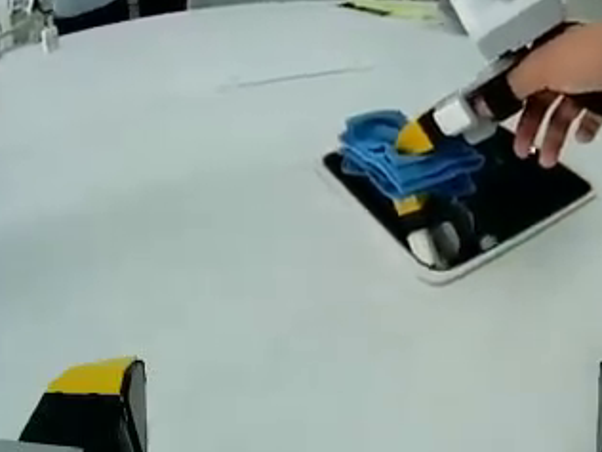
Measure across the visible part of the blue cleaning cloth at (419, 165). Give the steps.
Real span ≈ 12.4 cm
Endpoints: (344, 132), (473, 189)
Span in the image = √((473 - 344)² + (189 - 132)²) = 141 px
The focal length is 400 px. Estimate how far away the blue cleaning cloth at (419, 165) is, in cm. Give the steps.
Depth = focal length × real span / span in the image = 400 × 12.4 / 141 = 35.2 cm
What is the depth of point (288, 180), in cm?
33.3
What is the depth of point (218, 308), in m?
0.22
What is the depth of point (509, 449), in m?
0.16
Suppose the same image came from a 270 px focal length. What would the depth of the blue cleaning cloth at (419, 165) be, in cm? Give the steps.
Depth = focal length × real span / span in the image = 270 × 12.4 / 141 = 23.7 cm
